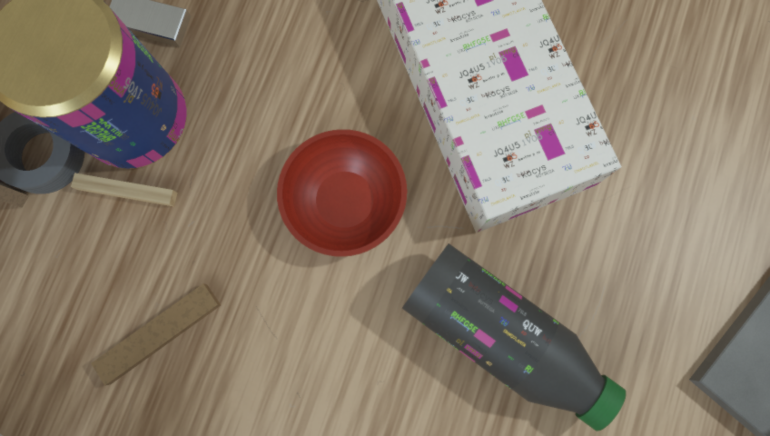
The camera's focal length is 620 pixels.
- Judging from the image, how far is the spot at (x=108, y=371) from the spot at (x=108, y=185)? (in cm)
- Approx. 12.0 centimeters.
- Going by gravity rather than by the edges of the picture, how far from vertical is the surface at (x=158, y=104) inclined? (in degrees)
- Approx. 0 degrees.
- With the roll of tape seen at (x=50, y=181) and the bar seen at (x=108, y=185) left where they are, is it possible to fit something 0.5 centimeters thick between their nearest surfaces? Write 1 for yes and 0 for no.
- 0
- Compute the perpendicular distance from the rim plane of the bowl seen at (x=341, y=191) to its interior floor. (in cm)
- Approx. 2.3 centimeters.
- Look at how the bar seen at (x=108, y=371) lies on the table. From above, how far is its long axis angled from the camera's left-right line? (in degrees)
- Approx. 36 degrees.
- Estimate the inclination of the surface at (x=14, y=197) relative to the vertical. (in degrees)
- Approx. 0 degrees.
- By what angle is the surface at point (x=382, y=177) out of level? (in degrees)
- Approx. 41 degrees.
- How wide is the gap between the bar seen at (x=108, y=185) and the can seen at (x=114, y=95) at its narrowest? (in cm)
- Approx. 0.9 centimeters.
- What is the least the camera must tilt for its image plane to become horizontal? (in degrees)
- Approx. 10 degrees.
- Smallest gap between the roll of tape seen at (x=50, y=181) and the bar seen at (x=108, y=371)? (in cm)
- Approx. 11.3 centimeters.
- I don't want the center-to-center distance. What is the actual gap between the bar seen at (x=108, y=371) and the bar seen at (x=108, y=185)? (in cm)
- Approx. 5.8 centimeters.
